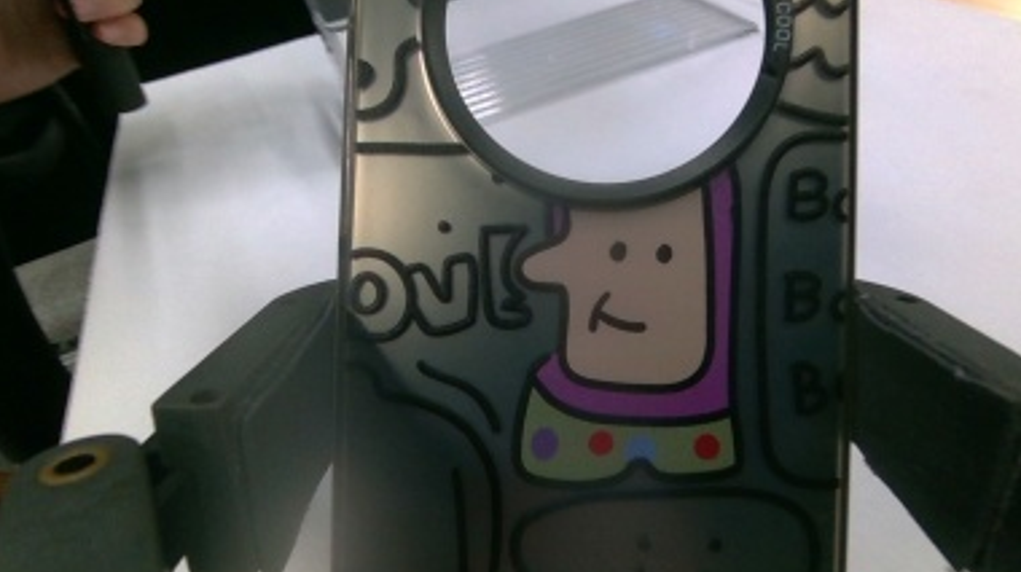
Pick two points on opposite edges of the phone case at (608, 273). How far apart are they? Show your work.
Physical size ≈ 6.8 cm
Opposite edges: (342, 270), (847, 277)
Size in pixels = √((847 − 342)² + (277 − 270)²) = 505 px
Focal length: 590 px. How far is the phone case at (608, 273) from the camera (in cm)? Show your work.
Distance = focal length × physical size / size in pixels = 590 × 6.8 / 505 = 7.9 cm
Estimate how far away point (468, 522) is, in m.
0.077
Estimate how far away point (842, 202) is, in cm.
7.9
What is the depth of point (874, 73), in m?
0.309
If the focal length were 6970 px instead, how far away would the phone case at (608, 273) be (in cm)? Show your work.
Distance = focal length × physical size / size in pixels = 6970 × 6.8 / 505 = 93.9 cm
